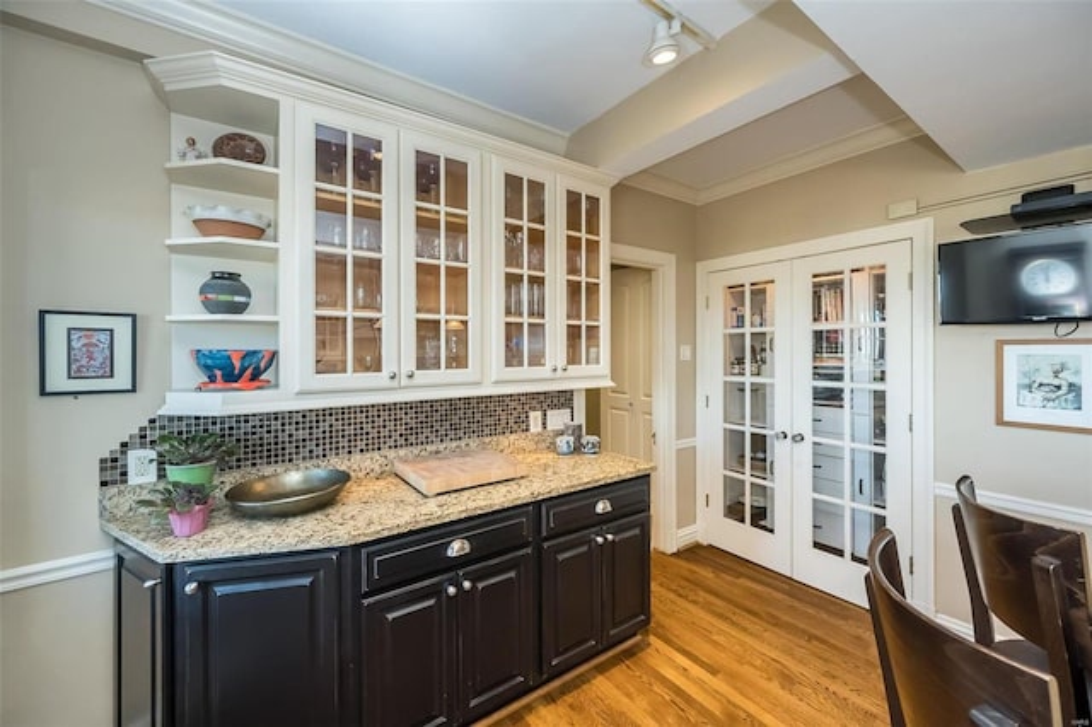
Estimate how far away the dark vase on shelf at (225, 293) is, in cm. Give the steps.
Edge pixels: (198, 293), (252, 293)
True span ≈ 19.5 cm
Apparent span = 252 - 198 = 54 px
Focal length ≈ 460 px
Distance from the camera = focal length * true span / apparent span = 460 * 19.5 / 54 = 166.1 cm
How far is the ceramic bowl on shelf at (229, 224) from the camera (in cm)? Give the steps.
Edge pixels: (190, 219), (271, 224)
True span ≈ 29.7 cm
Apparent span = sqrt((271 - 190)^2 + (224 - 219)^2) = 81 px
Distance from the camera = focal length * true span / apparent span = 460 * 29.7 / 81 = 168.7 cm
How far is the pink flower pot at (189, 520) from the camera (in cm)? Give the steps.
Edge pixels: (168, 521), (210, 512)
True span ≈ 13.2 cm
Apparent span = sqrt((210 - 168)^2 + (521 - 512)^2) = 43 px
Distance from the camera = focal length * true span / apparent span = 460 * 13.2 / 43 = 141.2 cm
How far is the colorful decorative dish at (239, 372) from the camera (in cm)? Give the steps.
Edge pixels: (193, 362), (276, 362)
True span ≈ 30.4 cm
Apparent span = 276 - 193 = 83 px
Distance from the camera = focal length * true span / apparent span = 460 * 30.4 / 83 = 168.5 cm
